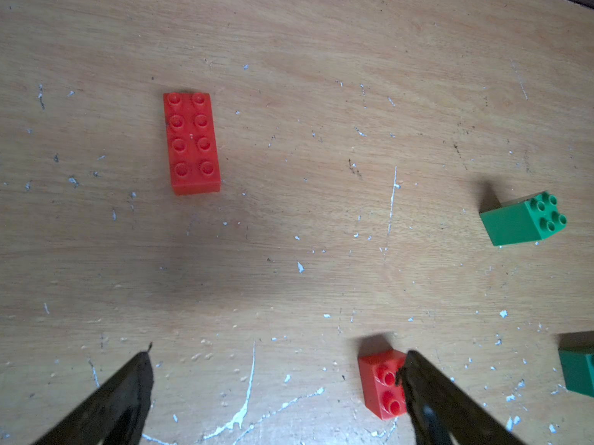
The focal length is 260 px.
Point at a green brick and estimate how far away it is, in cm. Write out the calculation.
Position in the image: (530, 220)
Edges: (518, 202), (531, 241)
Apparent span = √((531 − 518)² + (241 − 202)²) = 41 px
Real span ≈ 3.2 cm
Distance = focal length × real span ÷ apparent span = 260 × 3.2 ÷ 41 = 20.3 cm
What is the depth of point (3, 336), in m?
0.148
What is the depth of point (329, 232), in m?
0.208
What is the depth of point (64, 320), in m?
0.156
